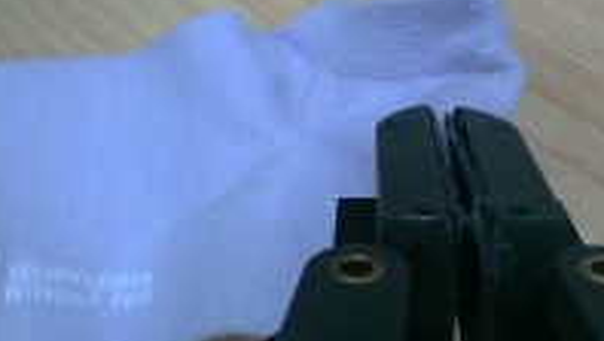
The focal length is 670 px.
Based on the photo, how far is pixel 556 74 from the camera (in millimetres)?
146

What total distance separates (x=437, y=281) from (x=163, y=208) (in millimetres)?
71

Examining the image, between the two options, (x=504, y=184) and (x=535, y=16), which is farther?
(x=535, y=16)

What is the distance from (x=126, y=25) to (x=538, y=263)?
5.63 inches

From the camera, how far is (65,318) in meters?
0.121

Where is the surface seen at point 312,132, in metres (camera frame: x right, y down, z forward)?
(0.003, -0.008, 0.137)

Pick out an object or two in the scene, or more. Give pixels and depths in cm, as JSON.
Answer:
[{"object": "ribbed cuff", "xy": [425, 28], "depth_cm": 13.8}, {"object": "sock", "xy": [89, 181], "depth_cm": 14.3}]

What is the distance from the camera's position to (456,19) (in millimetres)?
134

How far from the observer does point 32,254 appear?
13.0 centimetres

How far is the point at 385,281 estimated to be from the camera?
6.9cm

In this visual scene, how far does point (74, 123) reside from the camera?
0.511 feet

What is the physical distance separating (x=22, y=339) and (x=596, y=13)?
0.453 ft

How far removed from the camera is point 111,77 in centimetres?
16.7

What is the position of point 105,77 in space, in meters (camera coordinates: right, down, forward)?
(-0.047, -0.023, 0.167)

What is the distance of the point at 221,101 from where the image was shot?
14.7 cm

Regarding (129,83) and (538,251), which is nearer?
(538,251)

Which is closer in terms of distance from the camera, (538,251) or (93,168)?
(538,251)

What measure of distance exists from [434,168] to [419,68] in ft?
0.187
